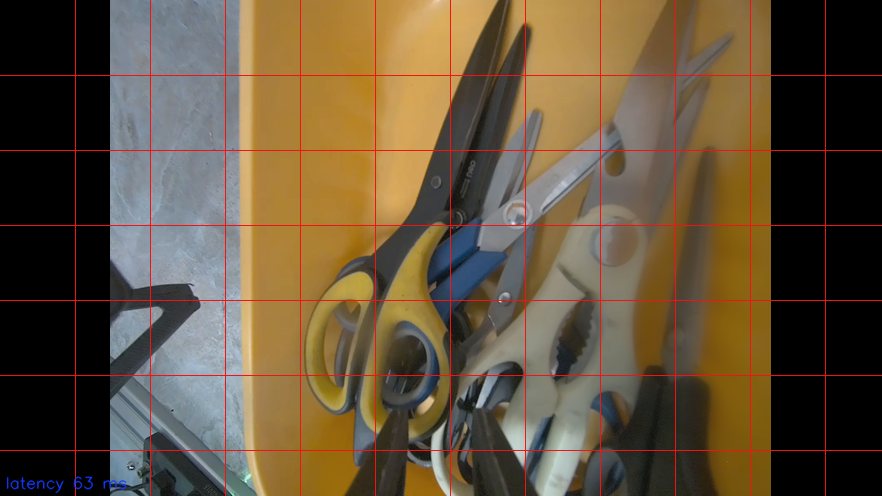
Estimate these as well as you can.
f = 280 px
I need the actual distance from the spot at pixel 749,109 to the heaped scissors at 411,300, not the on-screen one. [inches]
5.1

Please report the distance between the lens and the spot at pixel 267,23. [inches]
3.5

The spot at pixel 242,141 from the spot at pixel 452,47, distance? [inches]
3.6

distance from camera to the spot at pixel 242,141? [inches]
3.6

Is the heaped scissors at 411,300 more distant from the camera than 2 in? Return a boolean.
true

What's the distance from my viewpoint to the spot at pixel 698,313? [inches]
3.4

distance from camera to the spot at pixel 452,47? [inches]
4.9

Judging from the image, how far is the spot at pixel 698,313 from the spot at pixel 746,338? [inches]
0.5

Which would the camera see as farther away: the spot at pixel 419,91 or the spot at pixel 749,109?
spot at pixel 419,91

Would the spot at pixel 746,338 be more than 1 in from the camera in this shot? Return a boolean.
true

